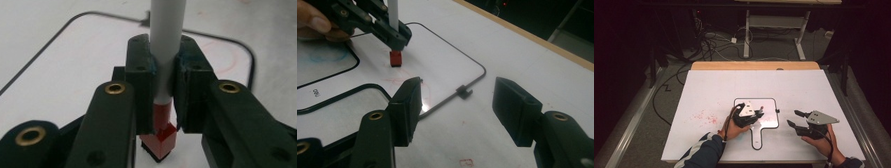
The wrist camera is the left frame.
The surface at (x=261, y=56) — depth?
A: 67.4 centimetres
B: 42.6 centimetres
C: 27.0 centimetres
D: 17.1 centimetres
D
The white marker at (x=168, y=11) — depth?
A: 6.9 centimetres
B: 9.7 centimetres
A
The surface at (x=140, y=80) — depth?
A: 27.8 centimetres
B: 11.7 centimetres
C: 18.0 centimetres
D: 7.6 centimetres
D
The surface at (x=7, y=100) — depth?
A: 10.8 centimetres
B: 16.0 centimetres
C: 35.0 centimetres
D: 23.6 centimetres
B
